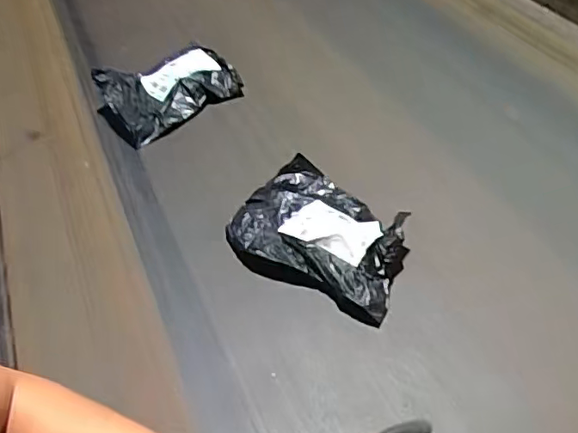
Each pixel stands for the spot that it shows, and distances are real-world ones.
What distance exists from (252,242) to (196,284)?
81mm

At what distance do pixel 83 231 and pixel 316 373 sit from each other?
0.366 meters

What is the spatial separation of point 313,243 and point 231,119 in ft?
0.991

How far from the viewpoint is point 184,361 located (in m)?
0.590

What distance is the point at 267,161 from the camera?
782 millimetres

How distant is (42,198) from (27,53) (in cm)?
45.3

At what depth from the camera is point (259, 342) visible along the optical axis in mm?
594

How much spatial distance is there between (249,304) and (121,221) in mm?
222

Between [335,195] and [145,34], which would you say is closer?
[335,195]

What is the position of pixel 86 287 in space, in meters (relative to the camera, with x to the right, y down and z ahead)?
(-0.241, 0.084, 0.674)

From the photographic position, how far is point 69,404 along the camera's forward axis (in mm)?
412

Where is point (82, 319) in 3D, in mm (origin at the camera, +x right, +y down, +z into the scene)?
(-236, 117, 646)

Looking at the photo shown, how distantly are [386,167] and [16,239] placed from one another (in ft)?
1.894

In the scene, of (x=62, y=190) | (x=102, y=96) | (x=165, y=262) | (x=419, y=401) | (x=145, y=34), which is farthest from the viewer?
(x=145, y=34)

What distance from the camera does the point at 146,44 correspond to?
4.039 feet

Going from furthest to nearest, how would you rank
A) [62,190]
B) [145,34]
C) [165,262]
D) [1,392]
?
[145,34] > [62,190] > [165,262] > [1,392]

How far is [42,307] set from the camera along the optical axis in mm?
659

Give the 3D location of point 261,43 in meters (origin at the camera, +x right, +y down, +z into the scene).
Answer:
(-0.048, -0.308, 1.006)

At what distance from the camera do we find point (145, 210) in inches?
29.41

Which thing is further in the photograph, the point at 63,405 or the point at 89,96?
the point at 89,96

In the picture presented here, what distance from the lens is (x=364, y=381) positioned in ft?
1.845

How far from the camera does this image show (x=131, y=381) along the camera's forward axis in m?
0.578

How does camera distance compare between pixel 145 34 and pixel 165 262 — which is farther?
pixel 145 34
